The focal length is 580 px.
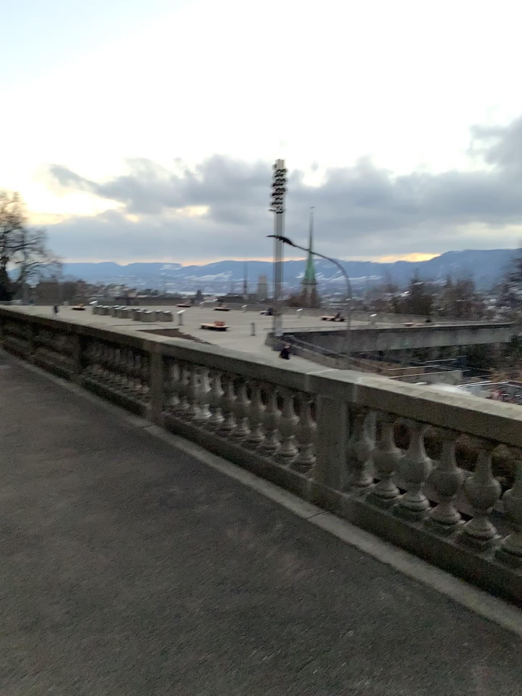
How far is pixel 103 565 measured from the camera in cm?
353

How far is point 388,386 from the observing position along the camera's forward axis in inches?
157

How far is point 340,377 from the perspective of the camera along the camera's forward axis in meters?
4.30

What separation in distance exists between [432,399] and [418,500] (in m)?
0.69

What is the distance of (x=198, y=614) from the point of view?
3.06m

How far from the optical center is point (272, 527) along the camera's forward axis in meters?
4.22

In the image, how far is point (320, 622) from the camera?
3.04 m

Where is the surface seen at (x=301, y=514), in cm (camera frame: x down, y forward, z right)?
(135, 449, 32)

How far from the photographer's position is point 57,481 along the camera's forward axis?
16.0 ft

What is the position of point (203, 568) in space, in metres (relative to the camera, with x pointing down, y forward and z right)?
(1.40, 3.57, -0.34)

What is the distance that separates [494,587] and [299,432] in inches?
76.5

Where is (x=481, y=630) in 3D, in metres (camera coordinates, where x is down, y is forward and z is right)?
(1.52, 3.03, 1.16)

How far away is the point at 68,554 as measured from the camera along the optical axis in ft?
12.0

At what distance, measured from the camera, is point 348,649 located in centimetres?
282

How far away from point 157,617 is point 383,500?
1811 mm

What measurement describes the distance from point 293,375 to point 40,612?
8.28ft
